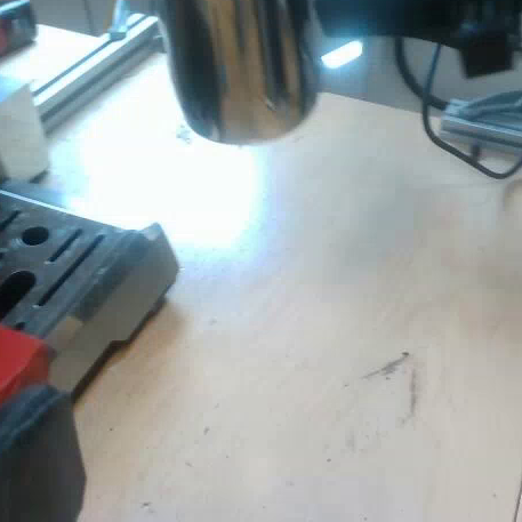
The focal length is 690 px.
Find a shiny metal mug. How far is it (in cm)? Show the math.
Pixel: (238, 30)
Edges: (169, 62), (310, 47)
Span in pixels = √((310 - 169)² + (62 - 47)²) = 142 px
True span ≈ 7.1 cm
Depth = focal length × true span / span in pixels = 690 × 7.1 / 142 = 34.5 cm
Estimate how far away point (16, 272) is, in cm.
41.8
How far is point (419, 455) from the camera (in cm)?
39.6
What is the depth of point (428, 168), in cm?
60.0
